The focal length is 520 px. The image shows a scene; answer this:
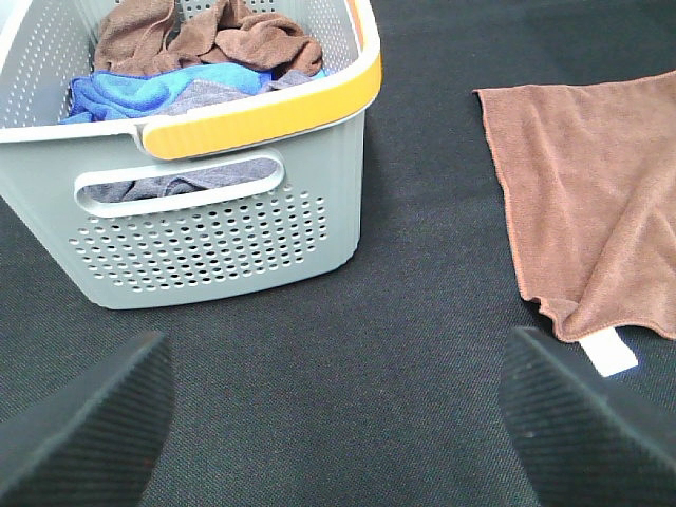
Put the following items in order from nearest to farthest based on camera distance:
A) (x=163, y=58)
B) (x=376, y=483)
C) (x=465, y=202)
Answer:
(x=376, y=483) → (x=465, y=202) → (x=163, y=58)

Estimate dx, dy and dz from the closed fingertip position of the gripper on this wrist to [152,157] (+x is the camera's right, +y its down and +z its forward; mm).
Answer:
(-104, -73, 176)

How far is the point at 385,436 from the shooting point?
1.157 ft

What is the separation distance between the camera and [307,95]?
28.4 cm

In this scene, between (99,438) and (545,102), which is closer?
(99,438)

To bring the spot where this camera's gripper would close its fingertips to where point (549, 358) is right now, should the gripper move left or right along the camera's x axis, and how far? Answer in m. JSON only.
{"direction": "right", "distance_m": 0.041}

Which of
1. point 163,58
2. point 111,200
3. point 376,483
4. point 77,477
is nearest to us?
point 77,477

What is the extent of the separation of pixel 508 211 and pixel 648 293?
0.126 m

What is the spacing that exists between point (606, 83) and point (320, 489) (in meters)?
0.519

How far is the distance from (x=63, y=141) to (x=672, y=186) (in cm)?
50.0

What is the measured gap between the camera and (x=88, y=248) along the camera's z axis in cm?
35.6

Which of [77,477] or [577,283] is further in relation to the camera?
[577,283]

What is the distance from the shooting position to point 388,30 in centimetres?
68.4

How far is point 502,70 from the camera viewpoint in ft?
2.023

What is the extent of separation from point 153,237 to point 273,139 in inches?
4.66

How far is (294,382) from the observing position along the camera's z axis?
1.244ft

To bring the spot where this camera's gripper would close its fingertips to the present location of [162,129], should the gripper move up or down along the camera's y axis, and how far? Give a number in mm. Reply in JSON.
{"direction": "up", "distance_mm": 85}

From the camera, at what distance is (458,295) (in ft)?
1.383

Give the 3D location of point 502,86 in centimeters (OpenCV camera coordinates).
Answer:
(18.9, -16.4, 59.7)

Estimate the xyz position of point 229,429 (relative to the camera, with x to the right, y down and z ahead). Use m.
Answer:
(-0.073, 0.136, 0.360)

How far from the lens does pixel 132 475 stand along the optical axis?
0.326ft

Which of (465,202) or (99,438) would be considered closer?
(99,438)

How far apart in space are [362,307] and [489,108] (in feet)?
0.941

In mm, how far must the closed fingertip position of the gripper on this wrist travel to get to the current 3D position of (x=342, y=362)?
275

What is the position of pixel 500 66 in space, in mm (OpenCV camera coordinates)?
(195, -195, 623)

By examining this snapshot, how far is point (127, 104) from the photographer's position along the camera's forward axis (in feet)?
1.569

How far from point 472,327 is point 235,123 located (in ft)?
0.787
